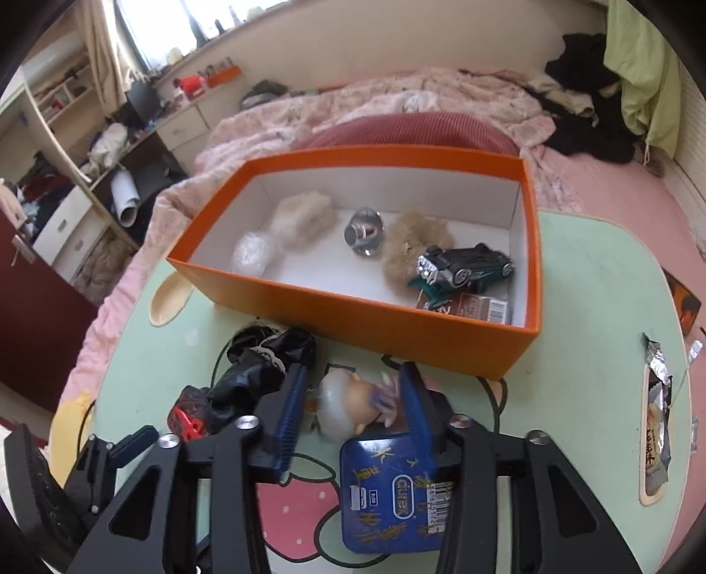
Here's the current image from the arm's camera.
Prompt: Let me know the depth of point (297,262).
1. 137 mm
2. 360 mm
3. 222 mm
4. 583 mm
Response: 3.

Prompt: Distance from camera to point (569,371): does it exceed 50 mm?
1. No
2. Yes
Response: 2.

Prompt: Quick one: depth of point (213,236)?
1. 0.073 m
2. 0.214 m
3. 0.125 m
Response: 2.

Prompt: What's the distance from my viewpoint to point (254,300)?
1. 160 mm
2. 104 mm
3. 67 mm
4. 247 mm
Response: 1.

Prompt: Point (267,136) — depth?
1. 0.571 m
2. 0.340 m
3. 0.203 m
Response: 1.

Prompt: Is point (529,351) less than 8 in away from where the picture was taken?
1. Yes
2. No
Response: 1.

